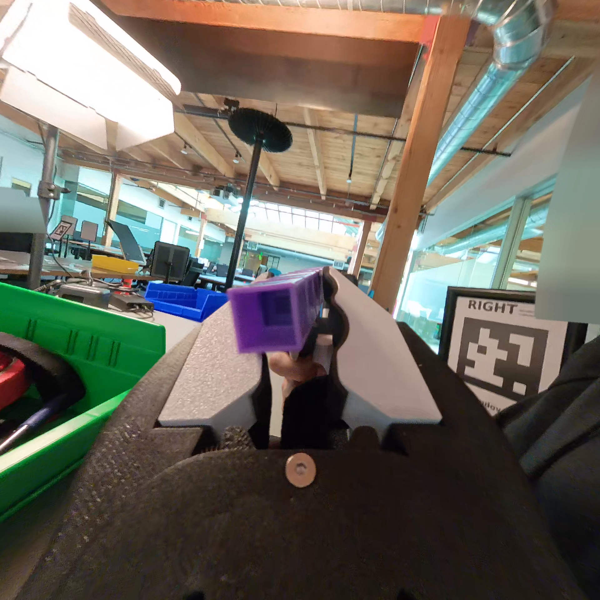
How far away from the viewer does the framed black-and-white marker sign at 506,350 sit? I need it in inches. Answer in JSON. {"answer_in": 20.5}
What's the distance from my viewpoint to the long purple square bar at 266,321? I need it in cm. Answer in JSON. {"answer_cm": 7.5}
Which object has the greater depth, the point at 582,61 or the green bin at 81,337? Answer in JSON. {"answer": "point at 582,61"}
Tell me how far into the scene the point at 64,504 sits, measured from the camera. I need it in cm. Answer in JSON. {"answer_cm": 16.3}
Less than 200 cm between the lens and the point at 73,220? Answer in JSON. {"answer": false}
